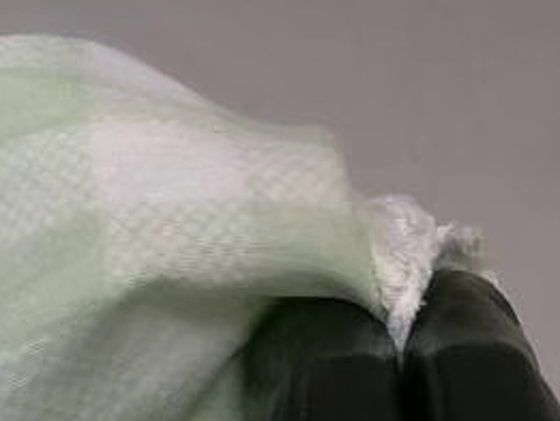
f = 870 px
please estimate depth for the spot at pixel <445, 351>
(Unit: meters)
It's about 0.070 m away.
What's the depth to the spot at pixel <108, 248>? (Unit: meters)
It's roughly 0.077 m from the lens.
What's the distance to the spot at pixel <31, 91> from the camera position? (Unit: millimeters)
Maybe 91 mm.
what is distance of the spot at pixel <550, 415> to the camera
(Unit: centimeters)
The spot at pixel <550, 415> sits about 6.6 cm away.
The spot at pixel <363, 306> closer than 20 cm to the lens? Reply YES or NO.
YES
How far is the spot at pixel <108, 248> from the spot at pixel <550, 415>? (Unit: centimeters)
Close to 4.0 cm.
